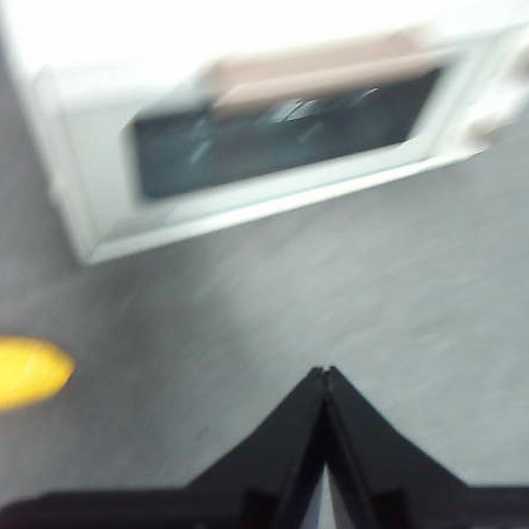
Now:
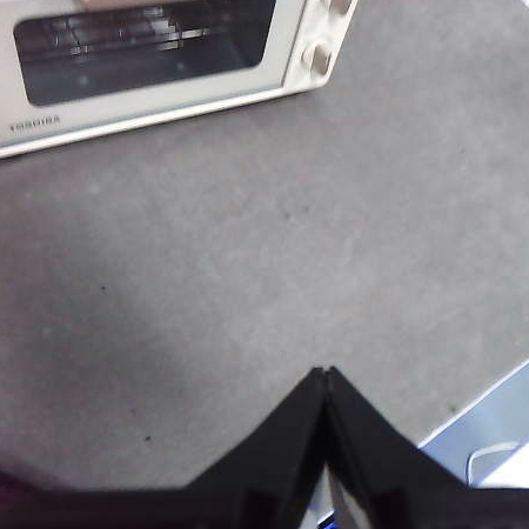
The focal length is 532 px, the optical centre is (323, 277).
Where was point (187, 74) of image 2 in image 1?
[317, 158]
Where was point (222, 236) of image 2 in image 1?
[346, 359]
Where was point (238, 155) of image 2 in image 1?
[366, 247]
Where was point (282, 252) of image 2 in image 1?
[419, 381]
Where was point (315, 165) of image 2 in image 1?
[459, 259]
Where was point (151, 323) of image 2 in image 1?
hidden
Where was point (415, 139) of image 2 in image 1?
out of view
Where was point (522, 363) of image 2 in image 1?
out of view
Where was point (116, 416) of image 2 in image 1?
out of view
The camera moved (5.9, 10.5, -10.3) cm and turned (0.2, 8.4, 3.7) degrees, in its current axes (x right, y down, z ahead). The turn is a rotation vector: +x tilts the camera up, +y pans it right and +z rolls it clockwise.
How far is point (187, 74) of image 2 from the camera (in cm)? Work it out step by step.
In image 1: (317, 158)
Lens distortion: small
Corrected for the turn = (317, 158) rotated by (-0.2, -8.4, -3.7) degrees = (231, 162)
Parallax in y = 162 - 74 = 88 px
Pixels from centre = 162 - 277 = -115 px
Depth = (focal length * move down - pixels from centre * move ahead) / parallax = (532 * 10.5 - (-115) * (-10.3)) / 88 = (5586 - 1184.5) / 88 = 4401.5 / 88 = 50.0 cm
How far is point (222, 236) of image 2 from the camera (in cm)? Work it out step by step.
In image 1: (346, 359)
Lens distortion: small
Corrected for the turn = (346, 359) rotated by (-0.2, -8.4, -3.7) degrees = (273, 362)
Parallax in y = 362 - 236 = 126 px
Pixels from centre = 362 - 277 = 85 px
Depth = (focal length * move down - pixels from centre * move ahead) / parallax = (532 * 10.5 - 85 * (-10.3)) / 126 = (5586 - (-875.5)) / 126 = 6461.5 / 126 = 51.3 cm
